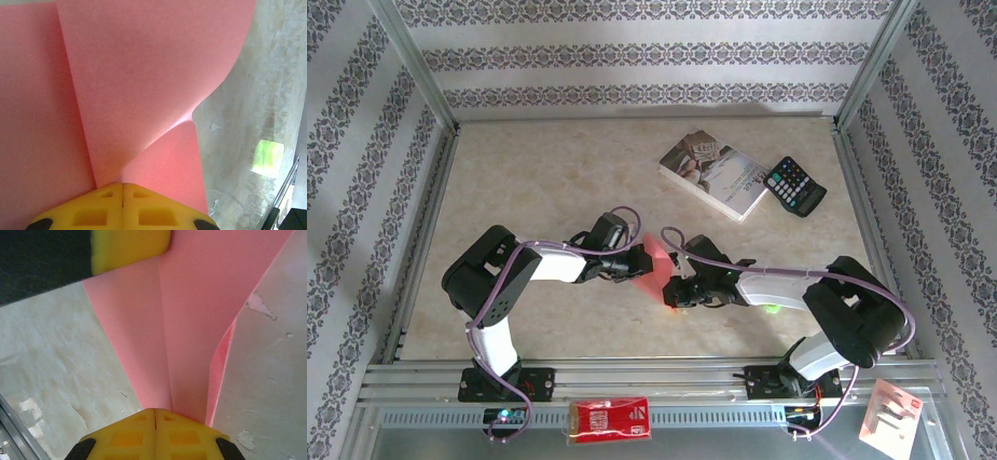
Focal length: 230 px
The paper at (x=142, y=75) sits 9 cm from the camera.
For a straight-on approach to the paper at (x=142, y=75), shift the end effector 1 cm to the right and 5 cm up.
